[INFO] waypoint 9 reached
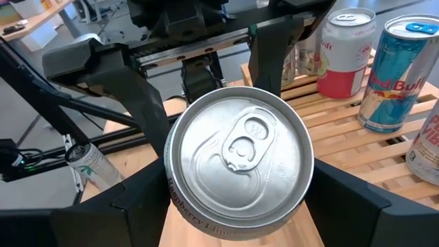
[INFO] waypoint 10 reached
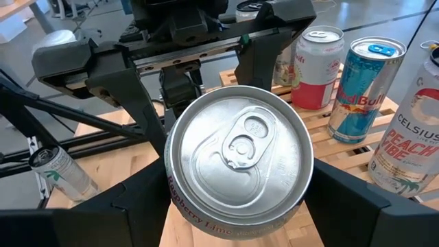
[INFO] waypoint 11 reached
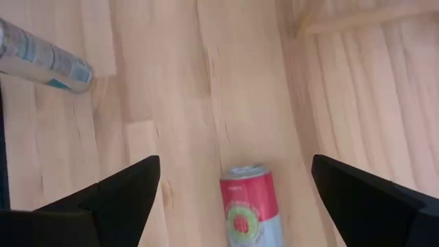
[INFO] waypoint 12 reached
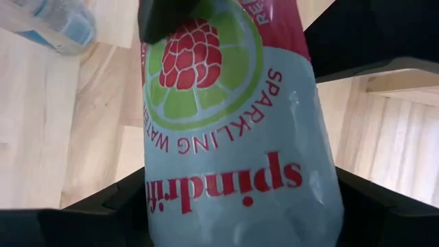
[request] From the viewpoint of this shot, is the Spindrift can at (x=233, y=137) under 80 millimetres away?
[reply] yes
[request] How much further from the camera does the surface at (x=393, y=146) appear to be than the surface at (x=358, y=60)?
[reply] by 215 millimetres
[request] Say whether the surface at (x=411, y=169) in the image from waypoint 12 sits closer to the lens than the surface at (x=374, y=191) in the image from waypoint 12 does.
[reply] no
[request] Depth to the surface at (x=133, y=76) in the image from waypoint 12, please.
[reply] It's roughly 234 millimetres from the lens.
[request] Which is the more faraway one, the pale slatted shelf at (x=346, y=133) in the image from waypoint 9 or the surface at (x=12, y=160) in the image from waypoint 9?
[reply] It would be the surface at (x=12, y=160) in the image from waypoint 9.
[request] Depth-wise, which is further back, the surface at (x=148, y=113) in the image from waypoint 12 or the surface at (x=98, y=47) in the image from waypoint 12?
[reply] The surface at (x=98, y=47) in the image from waypoint 12 is farther.
